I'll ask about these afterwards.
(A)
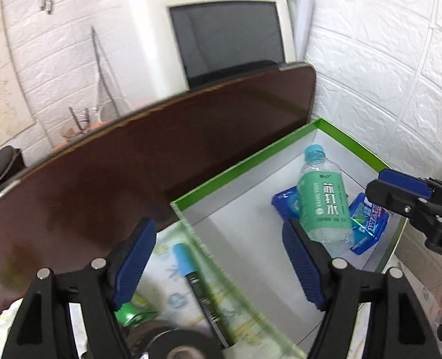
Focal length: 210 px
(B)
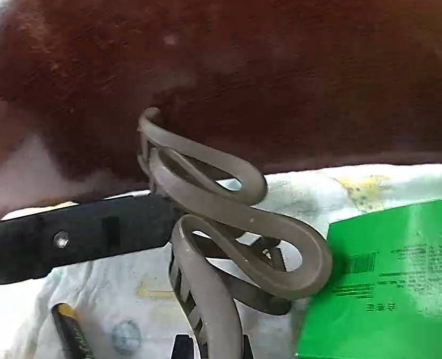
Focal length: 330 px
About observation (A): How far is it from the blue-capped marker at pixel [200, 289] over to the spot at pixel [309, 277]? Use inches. 6.4
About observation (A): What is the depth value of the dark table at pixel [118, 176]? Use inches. 6.4
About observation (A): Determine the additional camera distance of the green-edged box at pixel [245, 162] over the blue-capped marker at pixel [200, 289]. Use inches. 1.7
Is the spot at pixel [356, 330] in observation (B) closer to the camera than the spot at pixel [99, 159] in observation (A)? yep
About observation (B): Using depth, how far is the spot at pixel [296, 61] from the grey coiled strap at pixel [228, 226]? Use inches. 2.7
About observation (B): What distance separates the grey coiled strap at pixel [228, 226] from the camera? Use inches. 4.3
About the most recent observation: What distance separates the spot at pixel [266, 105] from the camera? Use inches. 5.3
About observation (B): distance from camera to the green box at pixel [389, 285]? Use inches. 3.6
